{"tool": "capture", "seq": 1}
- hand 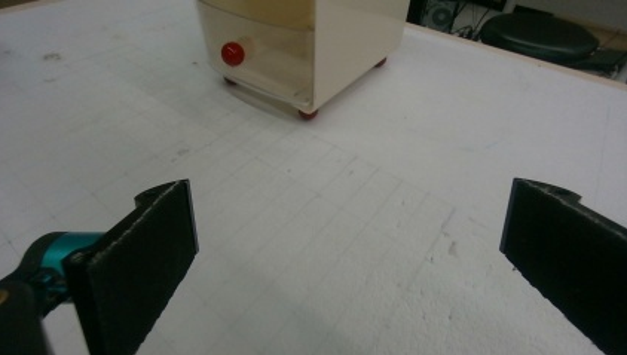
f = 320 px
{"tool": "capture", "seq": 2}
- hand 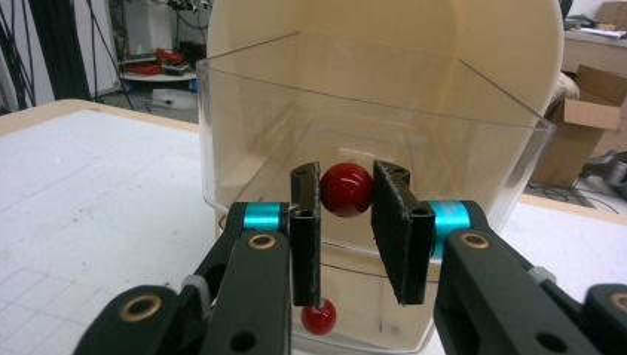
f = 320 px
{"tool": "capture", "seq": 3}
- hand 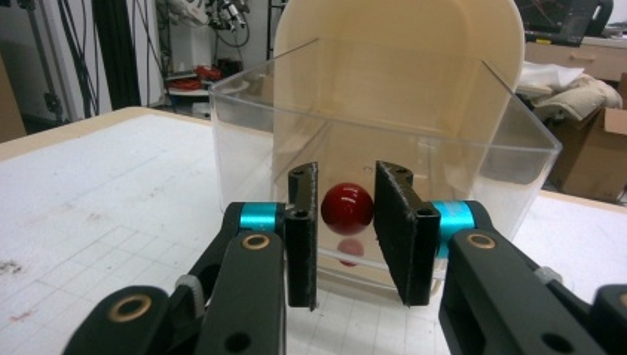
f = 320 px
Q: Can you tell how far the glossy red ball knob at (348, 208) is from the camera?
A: Approx. 10.2cm
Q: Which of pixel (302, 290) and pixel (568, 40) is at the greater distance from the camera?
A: Pixel (568, 40)
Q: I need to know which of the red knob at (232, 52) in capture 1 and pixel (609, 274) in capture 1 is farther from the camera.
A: The red knob at (232, 52) in capture 1
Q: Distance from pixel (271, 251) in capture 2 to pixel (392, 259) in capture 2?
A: Approx. 3.7cm
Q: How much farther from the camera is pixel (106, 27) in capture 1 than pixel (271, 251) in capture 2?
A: 34.3cm
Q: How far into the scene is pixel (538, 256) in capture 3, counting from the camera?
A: Approx. 30.7cm
